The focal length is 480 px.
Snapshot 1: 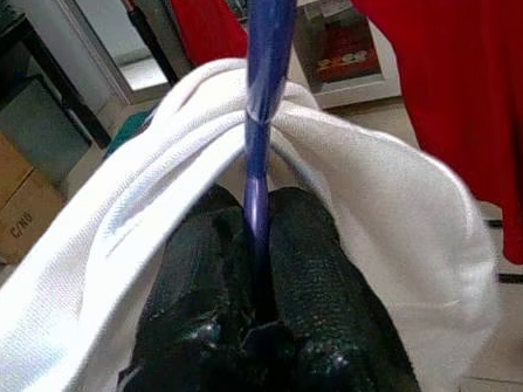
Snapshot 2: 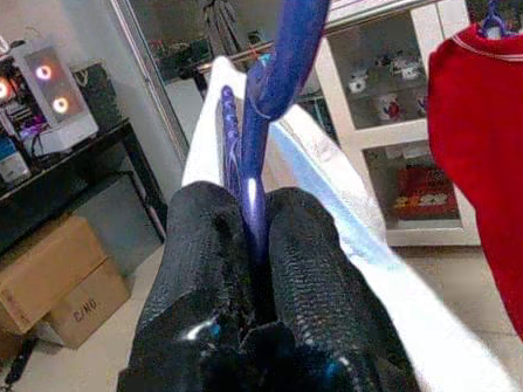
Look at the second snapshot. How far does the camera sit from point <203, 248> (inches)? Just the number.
2.8

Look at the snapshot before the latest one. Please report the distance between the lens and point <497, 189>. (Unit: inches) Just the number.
32.7

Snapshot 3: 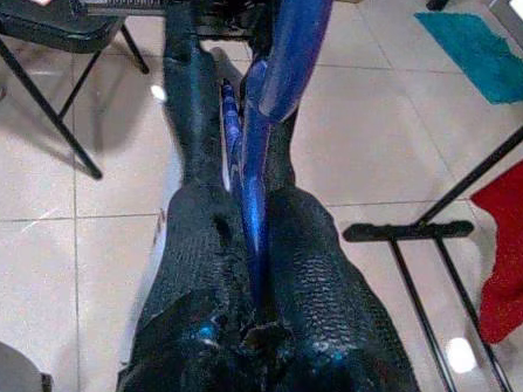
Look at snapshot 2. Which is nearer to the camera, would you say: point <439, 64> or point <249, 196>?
point <249, 196>

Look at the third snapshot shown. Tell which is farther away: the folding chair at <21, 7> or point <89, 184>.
point <89, 184>

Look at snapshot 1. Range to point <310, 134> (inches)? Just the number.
4.3

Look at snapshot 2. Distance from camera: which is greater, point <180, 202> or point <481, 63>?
point <481, 63>

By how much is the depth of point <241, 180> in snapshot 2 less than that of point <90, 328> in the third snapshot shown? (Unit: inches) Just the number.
31.5

